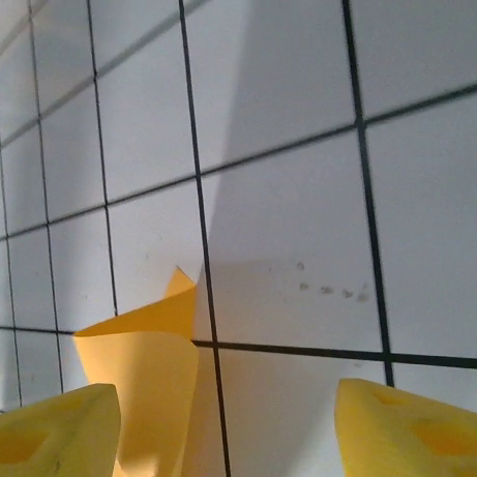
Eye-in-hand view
Input: how far forward along the gripper's axis is the thin orange-yellow paper sheet at [141, 352] relative to the finger tips
A rough figure will do.
Output: Approx. 9 cm.
Input: Does the thin orange-yellow paper sheet at [141, 352] lie on the left-hand or right-hand side of the gripper?
Output: Left.
